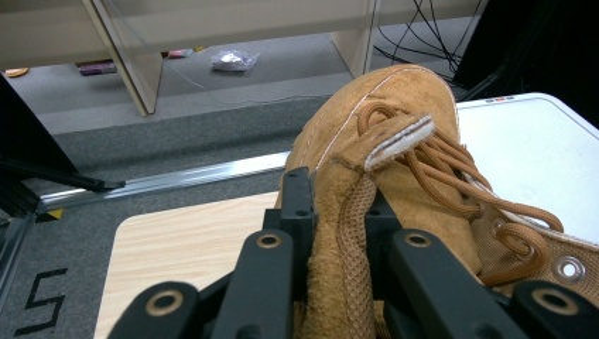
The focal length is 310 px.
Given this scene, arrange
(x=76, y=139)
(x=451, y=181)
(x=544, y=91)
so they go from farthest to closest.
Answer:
(x=76, y=139) → (x=544, y=91) → (x=451, y=181)

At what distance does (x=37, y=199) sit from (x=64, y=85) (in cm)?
92.9

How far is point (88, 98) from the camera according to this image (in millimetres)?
1640

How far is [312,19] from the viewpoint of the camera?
4.616ft

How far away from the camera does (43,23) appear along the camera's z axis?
1.199m

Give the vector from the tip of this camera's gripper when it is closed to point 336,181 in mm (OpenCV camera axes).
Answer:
(1, -4, -24)

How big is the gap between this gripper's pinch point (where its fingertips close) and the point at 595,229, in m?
0.278

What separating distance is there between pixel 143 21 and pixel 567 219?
150.2cm

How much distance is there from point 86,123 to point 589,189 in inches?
71.56

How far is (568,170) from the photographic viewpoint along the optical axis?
293 millimetres

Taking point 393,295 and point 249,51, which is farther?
point 249,51

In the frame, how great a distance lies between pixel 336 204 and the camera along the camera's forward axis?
8.6 centimetres

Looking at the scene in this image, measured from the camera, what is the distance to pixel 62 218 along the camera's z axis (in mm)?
1088

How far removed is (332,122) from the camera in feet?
0.471

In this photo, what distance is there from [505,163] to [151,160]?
137.2 centimetres

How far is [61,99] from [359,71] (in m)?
1.614

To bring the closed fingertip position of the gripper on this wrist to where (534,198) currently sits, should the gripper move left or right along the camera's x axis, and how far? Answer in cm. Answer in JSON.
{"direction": "right", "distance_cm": 20.3}

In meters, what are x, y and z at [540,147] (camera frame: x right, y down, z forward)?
(0.248, -0.023, 0.312)

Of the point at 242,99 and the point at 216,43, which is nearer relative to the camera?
the point at 216,43

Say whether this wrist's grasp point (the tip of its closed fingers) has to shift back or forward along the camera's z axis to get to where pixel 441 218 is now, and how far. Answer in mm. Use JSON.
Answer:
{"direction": "forward", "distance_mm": 30}

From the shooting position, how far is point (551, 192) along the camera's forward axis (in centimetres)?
27.8

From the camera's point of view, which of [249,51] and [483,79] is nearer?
[483,79]

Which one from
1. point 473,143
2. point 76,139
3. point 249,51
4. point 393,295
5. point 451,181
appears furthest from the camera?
point 249,51

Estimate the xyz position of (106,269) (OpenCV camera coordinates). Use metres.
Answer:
(-0.618, 0.317, 0.977)

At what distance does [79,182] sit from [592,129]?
135.2 cm

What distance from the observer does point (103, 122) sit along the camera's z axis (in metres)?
1.522

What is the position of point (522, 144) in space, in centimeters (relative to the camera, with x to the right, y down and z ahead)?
(23.1, -2.7, 31.6)
